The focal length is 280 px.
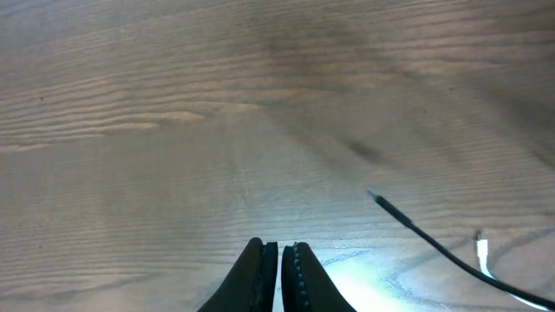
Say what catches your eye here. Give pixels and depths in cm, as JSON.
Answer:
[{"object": "small white plug", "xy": [483, 254], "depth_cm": 29.8}]

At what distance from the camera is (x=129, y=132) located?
14.06 inches

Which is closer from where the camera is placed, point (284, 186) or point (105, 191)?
point (284, 186)

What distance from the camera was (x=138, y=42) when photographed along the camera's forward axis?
0.364 metres

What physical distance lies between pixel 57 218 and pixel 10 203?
7.3cm

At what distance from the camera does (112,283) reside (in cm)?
34.7

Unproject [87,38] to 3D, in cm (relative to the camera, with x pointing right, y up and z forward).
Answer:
(-25.8, 15.8, 37.4)

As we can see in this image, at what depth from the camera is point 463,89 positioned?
1.021ft

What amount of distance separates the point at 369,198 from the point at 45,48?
469mm

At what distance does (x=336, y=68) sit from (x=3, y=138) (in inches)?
17.82

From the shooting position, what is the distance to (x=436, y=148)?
1.020ft

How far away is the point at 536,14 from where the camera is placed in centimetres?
30.7

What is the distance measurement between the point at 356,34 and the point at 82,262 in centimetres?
44.0

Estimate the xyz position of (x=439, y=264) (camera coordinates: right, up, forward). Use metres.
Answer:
(0.173, -0.118, 0.303)

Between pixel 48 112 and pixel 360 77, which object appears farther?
pixel 48 112

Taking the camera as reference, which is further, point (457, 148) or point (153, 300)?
point (153, 300)

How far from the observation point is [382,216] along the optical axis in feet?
1.028

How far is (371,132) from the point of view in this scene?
1.052 feet
